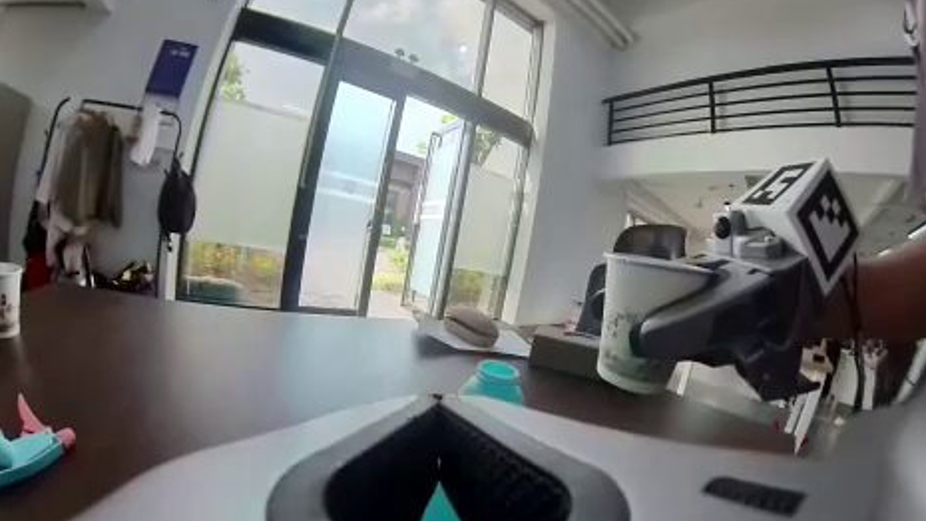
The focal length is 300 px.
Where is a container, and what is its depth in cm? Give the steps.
Position in the image: (490, 380)
Edges: (470, 377), (520, 384)
Apparent size = sqrt((520 - 470)**2 + (384 - 377)**2) = 50 px
Actual size ~ 3.0 cm
Distance from the camera = focal length * actual size / apparent size = 300 * 3.0 / 50 = 18.0 cm
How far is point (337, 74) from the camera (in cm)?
251.9
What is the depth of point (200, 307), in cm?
52.1
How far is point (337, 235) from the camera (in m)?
2.72
